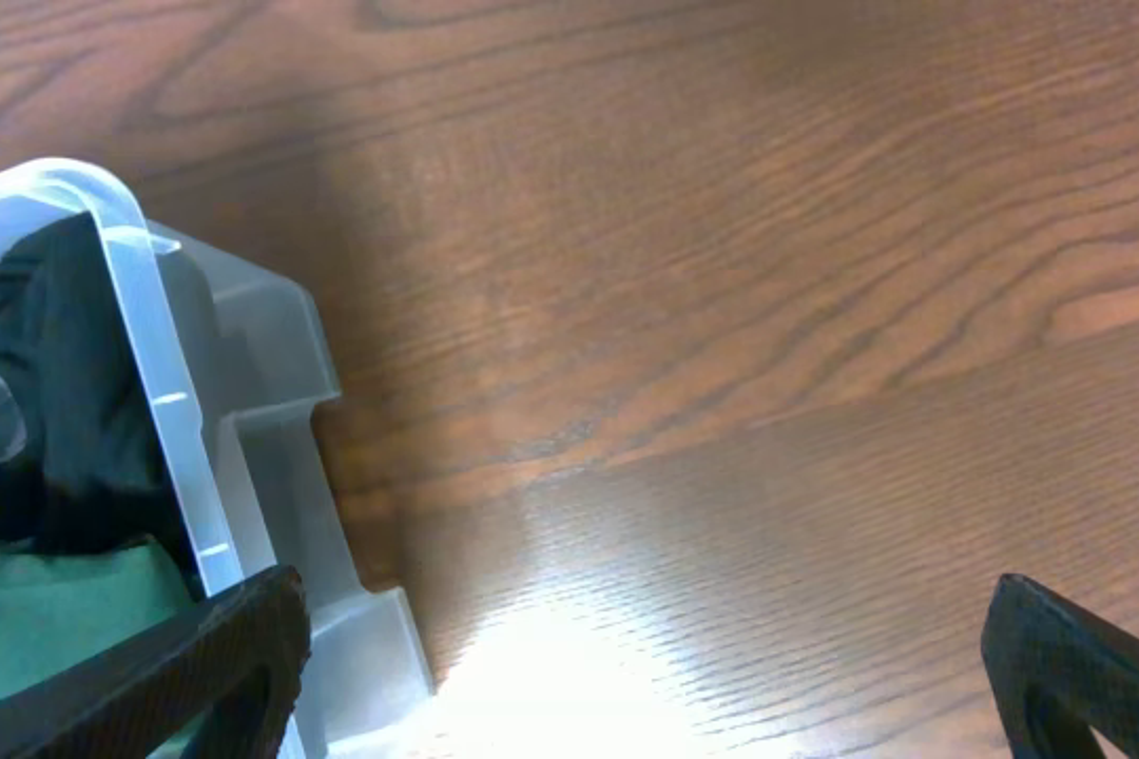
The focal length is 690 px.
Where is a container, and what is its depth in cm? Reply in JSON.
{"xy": [218, 317], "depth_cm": 26.8}
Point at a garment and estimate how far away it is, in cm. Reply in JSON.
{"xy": [76, 496], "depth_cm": 22.3}
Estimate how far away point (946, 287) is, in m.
0.329
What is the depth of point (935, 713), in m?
0.330
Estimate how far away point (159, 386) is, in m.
0.220
